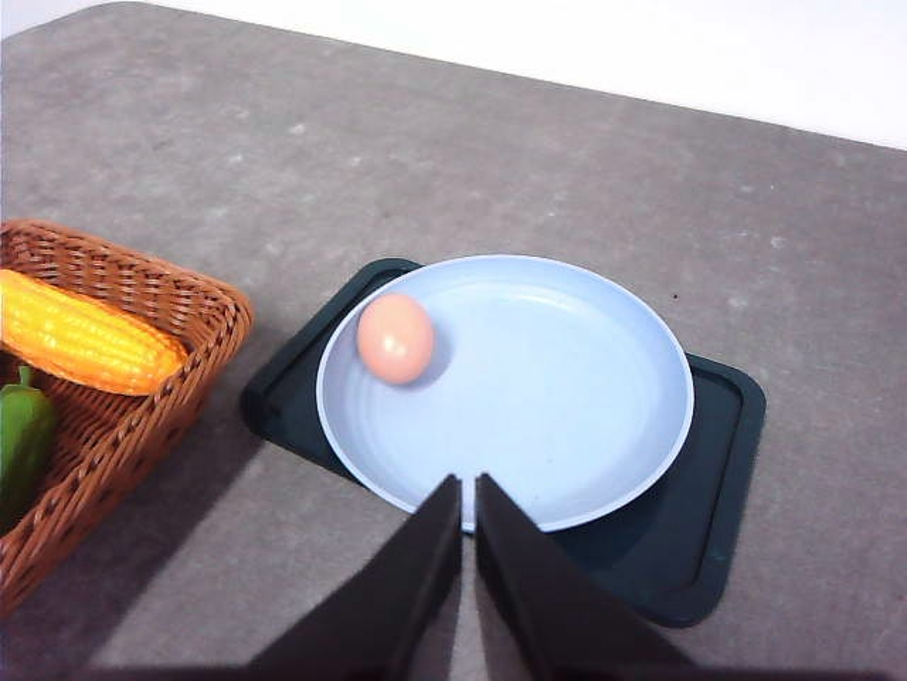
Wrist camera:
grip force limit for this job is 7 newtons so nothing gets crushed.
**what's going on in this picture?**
an egg sits on a pale blue plate on top of a dark tray, with a wicker basket holding corn and a green vegetable off to the left and gripper fingers at the bottom.

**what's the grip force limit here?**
the grip force limit is 7 newtons.

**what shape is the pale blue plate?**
round with a raised rim

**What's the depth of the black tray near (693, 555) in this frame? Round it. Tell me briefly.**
30 centimetres.

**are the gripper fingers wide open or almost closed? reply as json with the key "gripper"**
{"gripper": "almost closed"}

